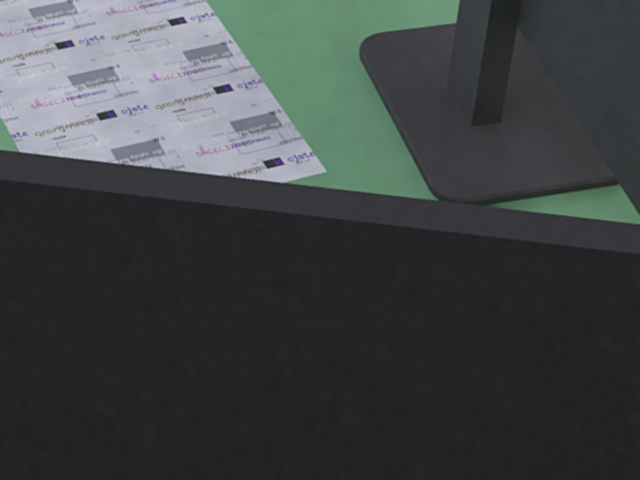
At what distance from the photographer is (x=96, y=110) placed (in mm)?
1417

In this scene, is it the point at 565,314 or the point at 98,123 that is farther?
the point at 98,123

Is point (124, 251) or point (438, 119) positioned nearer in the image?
point (124, 251)

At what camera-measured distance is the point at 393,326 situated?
0.83m

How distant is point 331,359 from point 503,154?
58.0cm

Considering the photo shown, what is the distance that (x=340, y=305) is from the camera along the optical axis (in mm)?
822

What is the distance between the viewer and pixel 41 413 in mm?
890

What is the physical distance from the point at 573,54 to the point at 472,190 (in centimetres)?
14.1

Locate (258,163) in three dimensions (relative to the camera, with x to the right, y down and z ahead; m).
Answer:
(-0.047, -0.059, 1.383)

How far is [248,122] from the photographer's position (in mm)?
1419

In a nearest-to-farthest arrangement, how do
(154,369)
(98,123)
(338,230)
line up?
1. (338,230)
2. (154,369)
3. (98,123)

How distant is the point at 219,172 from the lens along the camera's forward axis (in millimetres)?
1371

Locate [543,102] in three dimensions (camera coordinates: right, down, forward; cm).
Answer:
(17.9, -11.0, 145.0)

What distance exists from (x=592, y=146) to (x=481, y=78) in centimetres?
10.5

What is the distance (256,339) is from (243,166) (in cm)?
54.7

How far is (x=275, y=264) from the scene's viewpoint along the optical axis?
0.81m

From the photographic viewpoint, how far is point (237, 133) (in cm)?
140.8
